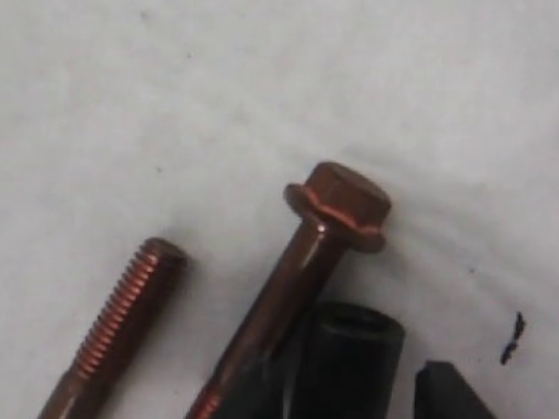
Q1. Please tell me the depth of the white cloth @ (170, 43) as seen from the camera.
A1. 128 mm

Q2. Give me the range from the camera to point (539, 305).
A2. 132 mm

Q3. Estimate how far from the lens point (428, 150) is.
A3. 128 mm

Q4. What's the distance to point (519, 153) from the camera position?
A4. 127 mm

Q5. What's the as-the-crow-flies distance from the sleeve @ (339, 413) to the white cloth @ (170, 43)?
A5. 72 mm

